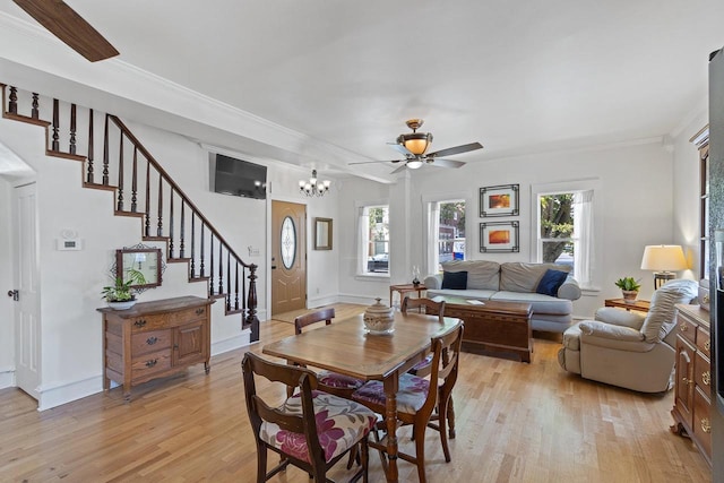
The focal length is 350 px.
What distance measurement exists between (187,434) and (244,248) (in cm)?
350

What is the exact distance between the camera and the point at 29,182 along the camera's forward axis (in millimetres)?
3000

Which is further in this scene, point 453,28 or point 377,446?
point 453,28

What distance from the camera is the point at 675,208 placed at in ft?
15.0

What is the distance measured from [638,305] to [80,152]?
20.9ft

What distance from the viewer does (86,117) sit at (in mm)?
3404

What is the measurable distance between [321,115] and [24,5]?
9.17 ft

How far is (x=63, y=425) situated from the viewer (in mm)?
2641

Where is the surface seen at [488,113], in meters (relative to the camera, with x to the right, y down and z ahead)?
(1.37, -1.39, 3.81)

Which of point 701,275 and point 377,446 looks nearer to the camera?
point 377,446

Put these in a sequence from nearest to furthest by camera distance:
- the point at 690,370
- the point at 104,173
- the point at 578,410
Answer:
the point at 690,370
the point at 578,410
the point at 104,173

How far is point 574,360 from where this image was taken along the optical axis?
3.38 meters

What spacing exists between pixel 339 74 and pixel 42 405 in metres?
3.66

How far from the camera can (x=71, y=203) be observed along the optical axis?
3105 mm

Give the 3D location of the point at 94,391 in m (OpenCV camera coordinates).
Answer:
(-2.45, 1.38, 3.21)

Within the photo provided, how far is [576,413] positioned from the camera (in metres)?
2.76

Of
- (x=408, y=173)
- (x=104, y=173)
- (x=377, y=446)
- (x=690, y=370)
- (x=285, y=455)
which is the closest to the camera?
(x=285, y=455)

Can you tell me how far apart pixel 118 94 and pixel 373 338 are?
270 cm

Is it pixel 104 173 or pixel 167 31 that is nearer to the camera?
pixel 167 31

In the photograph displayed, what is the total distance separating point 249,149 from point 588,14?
3.51m

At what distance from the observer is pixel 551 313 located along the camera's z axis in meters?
4.57

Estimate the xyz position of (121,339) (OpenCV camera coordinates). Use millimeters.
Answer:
(-2105, 862, 3068)

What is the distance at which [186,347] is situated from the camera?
3.47 m
